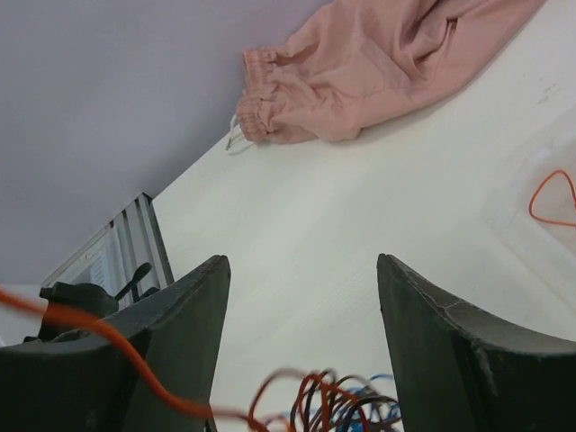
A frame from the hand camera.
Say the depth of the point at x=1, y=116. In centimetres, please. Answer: 52.9 centimetres
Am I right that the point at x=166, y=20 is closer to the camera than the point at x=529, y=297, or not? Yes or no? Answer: No
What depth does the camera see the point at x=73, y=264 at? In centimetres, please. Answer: 67.5 centimetres
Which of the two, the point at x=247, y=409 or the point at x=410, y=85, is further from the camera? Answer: The point at x=410, y=85
